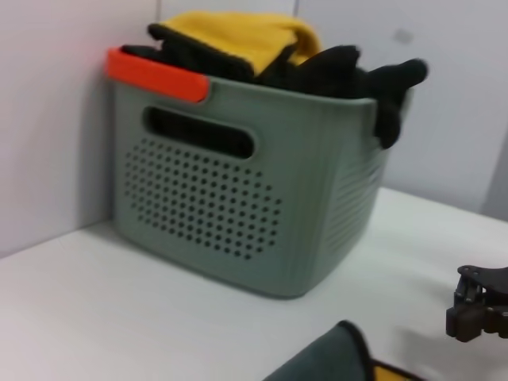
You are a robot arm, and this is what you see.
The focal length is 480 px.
The red-orange strip has a width of 0.025 metres.
The red-orange strip lies at roughly 0.414 metres from the camera.
